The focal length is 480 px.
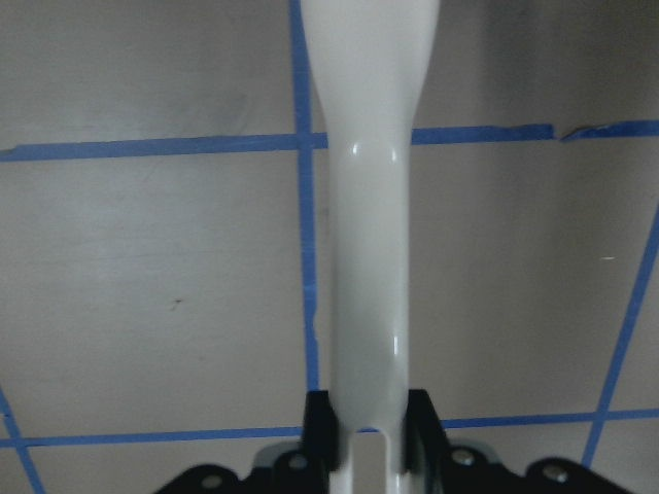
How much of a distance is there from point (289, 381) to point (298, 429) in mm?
52

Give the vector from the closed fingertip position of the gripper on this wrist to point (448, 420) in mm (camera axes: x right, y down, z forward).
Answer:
(83, 87, 236)

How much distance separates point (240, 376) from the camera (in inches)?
14.53

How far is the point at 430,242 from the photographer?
32.3cm

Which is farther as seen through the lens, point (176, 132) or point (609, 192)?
point (609, 192)

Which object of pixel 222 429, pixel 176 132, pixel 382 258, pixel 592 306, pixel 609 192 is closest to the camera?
pixel 382 258

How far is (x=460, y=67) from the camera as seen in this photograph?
274 millimetres

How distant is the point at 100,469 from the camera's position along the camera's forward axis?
0.41 m

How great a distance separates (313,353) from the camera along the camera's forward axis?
36.2 centimetres

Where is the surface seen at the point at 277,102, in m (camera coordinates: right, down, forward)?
(-0.034, -0.083, 0.280)

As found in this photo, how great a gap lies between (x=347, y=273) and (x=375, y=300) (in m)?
0.01

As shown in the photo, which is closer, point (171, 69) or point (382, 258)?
point (382, 258)

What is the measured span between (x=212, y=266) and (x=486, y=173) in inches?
7.53

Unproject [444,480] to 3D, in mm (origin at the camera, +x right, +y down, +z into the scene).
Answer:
(24, 52, 104)

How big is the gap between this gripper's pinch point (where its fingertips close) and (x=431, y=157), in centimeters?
18.5

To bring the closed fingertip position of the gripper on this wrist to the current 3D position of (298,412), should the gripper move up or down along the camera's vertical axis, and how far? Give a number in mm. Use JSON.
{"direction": "down", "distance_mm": 77}

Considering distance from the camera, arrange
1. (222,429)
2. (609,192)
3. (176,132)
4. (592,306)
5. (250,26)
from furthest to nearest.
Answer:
(222,429)
(592,306)
(609,192)
(176,132)
(250,26)

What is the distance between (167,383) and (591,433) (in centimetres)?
35.8

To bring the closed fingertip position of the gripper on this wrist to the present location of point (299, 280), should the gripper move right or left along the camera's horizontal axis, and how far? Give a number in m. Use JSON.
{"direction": "left", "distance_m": 0.037}

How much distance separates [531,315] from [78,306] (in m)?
0.33

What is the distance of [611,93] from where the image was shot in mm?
283

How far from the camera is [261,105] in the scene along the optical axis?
0.28 m

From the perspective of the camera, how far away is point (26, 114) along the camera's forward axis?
27.8cm

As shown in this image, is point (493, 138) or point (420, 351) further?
point (420, 351)

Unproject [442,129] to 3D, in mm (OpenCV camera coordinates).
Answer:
(65, -70, 289)

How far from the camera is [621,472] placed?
1.414ft

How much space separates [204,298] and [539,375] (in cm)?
26.6
